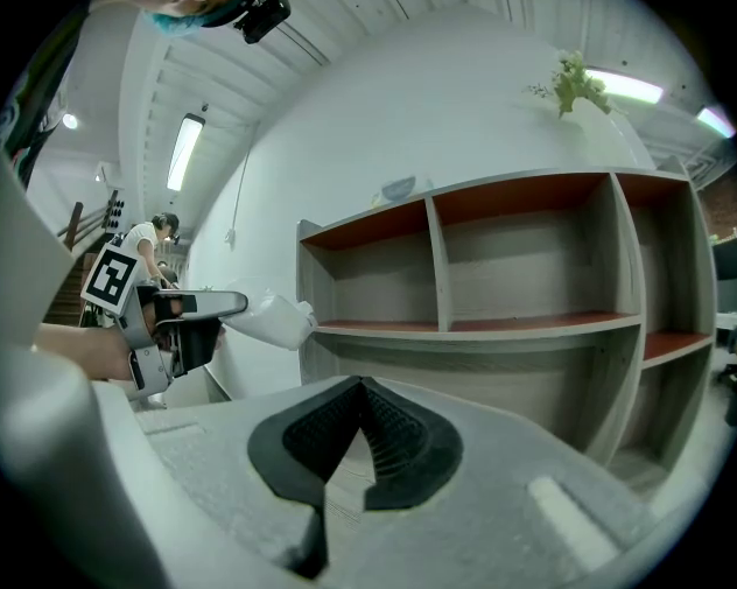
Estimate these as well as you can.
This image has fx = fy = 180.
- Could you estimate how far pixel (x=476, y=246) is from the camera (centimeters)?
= 31.9
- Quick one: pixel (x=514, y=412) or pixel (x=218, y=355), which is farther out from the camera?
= pixel (x=218, y=355)
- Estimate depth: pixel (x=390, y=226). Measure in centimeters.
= 35.1
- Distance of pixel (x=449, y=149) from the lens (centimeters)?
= 33.4
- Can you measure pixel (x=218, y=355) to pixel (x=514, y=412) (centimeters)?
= 180.8
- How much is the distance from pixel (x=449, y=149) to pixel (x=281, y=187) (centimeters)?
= 71.3
